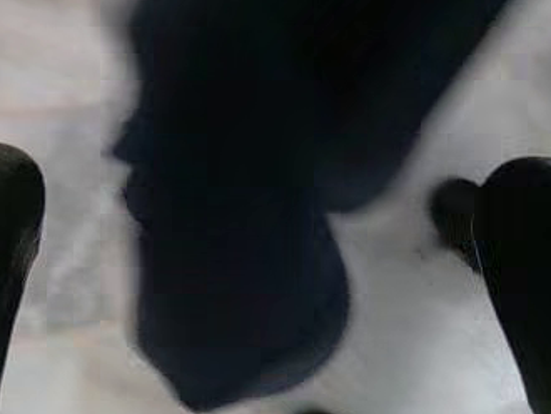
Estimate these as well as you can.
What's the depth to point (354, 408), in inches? 25.9
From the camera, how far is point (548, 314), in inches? 3.4
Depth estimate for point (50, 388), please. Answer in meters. 0.649
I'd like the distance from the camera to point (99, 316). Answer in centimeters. 67.0
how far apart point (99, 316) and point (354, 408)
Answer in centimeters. 26.3
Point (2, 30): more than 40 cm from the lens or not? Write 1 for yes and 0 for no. 1
